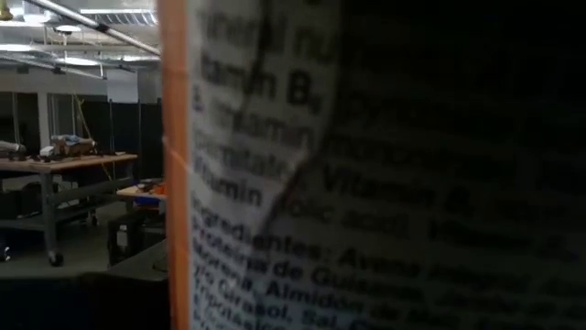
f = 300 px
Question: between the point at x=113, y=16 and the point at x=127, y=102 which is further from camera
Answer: the point at x=127, y=102

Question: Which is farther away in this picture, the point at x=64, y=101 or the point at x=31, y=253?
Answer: the point at x=64, y=101

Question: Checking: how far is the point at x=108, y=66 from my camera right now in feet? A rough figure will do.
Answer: around 15 feet

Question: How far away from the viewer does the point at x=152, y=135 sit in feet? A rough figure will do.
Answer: around 15 feet

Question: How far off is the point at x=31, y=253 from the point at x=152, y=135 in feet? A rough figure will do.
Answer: around 7 feet

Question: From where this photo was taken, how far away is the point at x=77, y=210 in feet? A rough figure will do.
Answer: around 12 feet

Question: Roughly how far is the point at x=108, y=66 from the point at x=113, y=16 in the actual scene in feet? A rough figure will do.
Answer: around 4 feet

